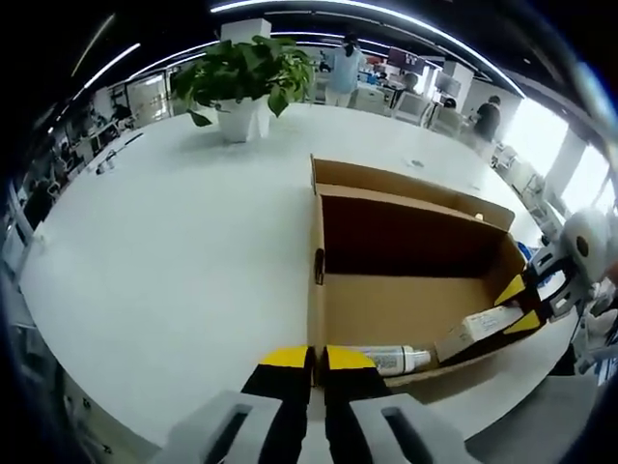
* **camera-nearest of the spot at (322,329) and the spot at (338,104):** the spot at (322,329)
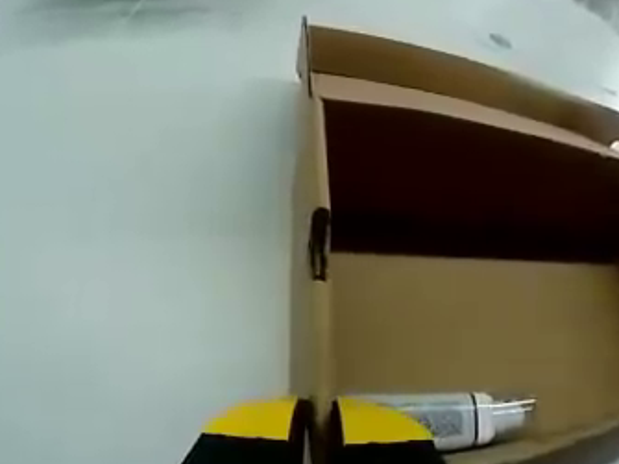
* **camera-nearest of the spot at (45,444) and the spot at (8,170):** the spot at (45,444)
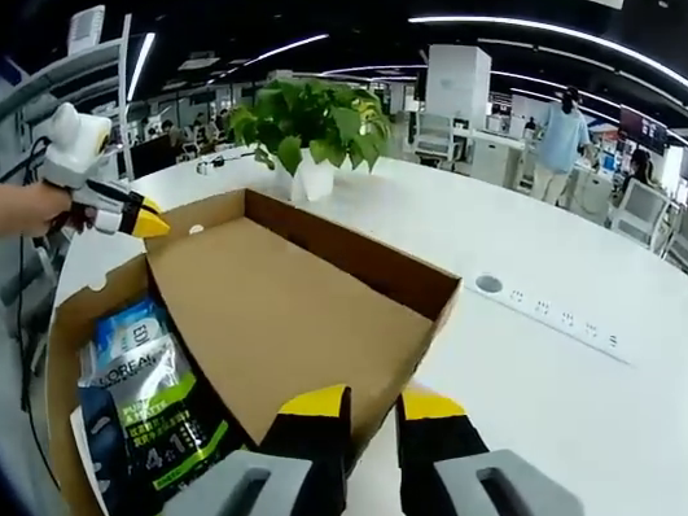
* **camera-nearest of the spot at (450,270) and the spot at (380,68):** the spot at (450,270)
